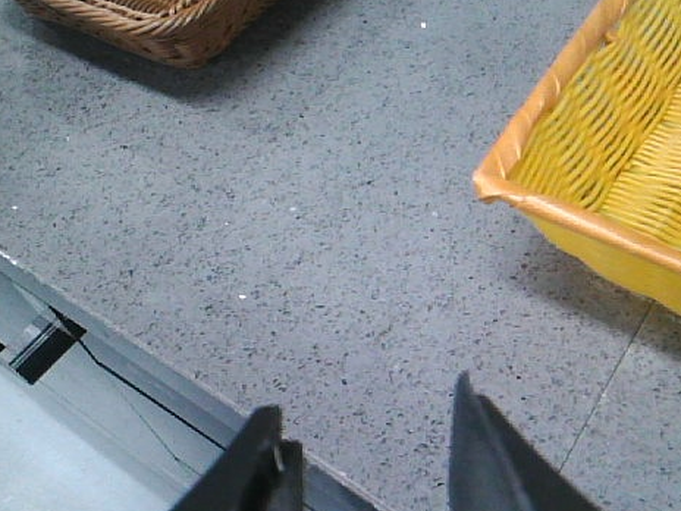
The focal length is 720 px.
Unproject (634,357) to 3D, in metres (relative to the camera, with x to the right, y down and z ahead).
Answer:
(0.135, 0.047, 0.331)

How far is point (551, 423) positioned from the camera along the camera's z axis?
12.50 inches

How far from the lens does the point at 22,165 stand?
463 millimetres

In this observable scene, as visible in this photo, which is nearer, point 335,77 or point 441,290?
point 441,290

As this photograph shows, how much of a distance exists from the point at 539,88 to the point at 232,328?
0.622 ft

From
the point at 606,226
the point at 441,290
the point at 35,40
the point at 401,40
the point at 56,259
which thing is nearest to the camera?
the point at 606,226

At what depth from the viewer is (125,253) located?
408 mm

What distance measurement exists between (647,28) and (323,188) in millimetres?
201

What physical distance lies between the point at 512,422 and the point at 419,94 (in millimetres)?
225

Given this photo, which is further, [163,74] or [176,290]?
[163,74]

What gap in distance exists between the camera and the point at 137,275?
398 mm

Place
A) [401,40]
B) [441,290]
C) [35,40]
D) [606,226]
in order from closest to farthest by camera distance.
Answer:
[606,226] → [441,290] → [401,40] → [35,40]

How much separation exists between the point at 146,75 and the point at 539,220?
1.041 feet

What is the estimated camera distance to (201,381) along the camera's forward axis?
354 millimetres

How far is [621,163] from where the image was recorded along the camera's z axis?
0.373 meters

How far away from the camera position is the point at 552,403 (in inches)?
12.72

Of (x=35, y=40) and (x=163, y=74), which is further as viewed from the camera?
(x=35, y=40)

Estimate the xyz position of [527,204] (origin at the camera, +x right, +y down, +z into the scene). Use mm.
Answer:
(75, -20, 287)

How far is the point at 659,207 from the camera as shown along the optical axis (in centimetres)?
35.8

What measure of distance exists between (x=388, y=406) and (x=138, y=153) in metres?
0.234

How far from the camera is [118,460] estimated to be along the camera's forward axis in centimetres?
130.4

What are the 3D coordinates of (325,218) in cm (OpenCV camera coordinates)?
(-0.9, -2.1, 40.5)

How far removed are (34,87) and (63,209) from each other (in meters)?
0.125
